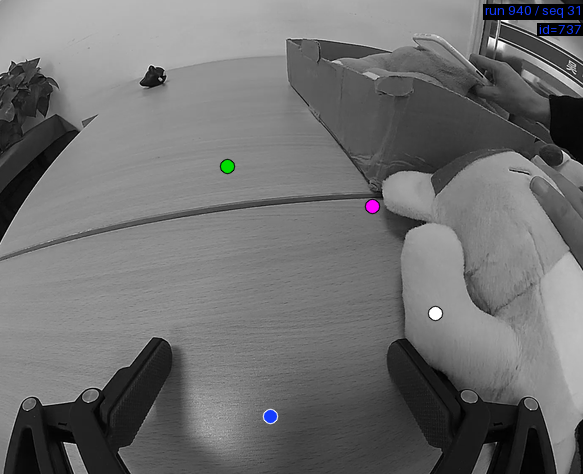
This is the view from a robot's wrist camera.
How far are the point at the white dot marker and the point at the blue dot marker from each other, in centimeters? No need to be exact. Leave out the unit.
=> 8
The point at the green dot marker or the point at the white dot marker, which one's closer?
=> point at the white dot marker
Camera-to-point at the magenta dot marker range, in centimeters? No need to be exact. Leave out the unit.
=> 18
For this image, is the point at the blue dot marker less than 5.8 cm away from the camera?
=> nope
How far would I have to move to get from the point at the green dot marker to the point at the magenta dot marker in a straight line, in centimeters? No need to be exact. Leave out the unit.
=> 12
